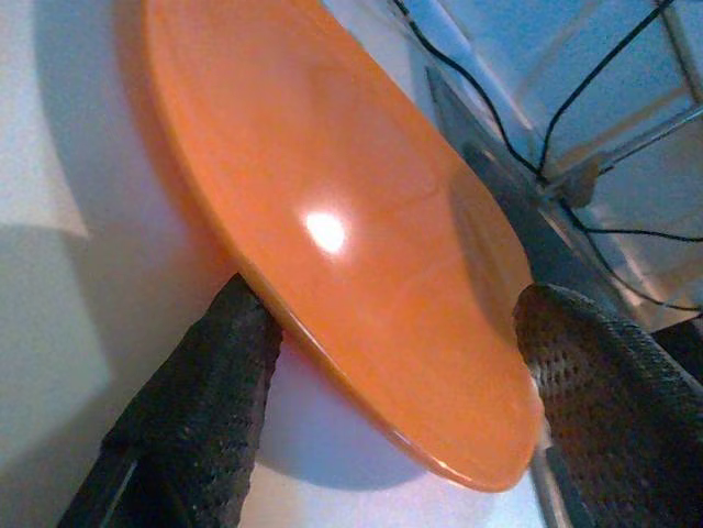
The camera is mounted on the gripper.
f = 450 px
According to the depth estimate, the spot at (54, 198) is 9cm from the camera.
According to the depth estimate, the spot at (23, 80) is 10cm from the camera.
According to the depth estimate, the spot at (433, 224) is 21cm from the camera.
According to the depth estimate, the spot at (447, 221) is 23cm from the camera.
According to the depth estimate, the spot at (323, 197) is 15cm from the camera.
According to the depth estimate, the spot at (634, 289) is 69cm from the camera.
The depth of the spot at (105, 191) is 10cm.
